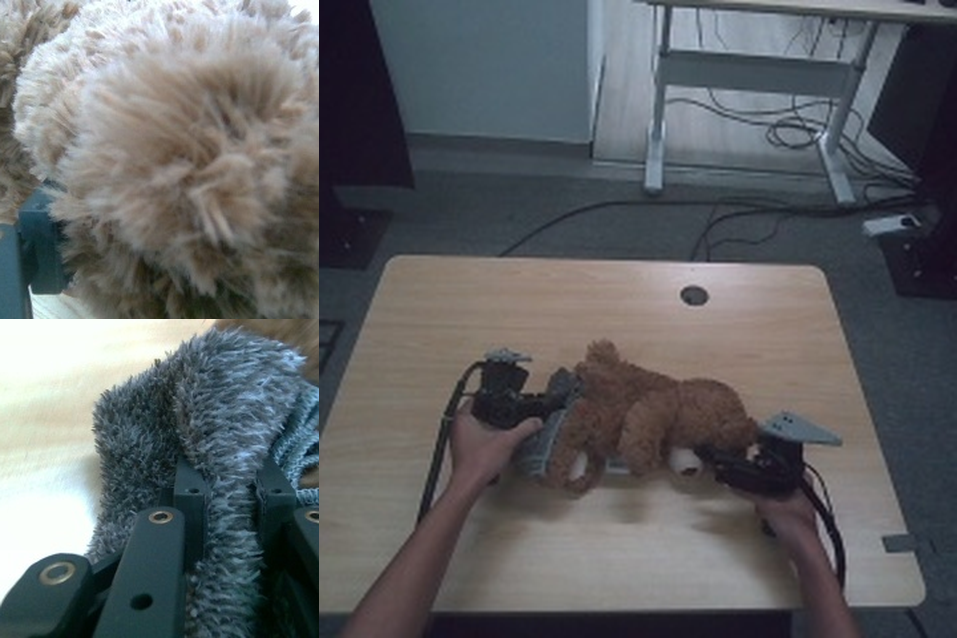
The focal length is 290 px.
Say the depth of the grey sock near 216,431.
93 millimeters
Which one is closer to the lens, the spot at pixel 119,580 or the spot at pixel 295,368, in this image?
the spot at pixel 119,580
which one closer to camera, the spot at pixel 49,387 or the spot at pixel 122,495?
the spot at pixel 122,495
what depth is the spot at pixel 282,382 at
96 millimeters
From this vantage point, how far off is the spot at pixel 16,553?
133 millimeters
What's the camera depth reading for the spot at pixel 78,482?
153 millimeters
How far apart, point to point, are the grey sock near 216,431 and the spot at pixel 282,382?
31 millimeters
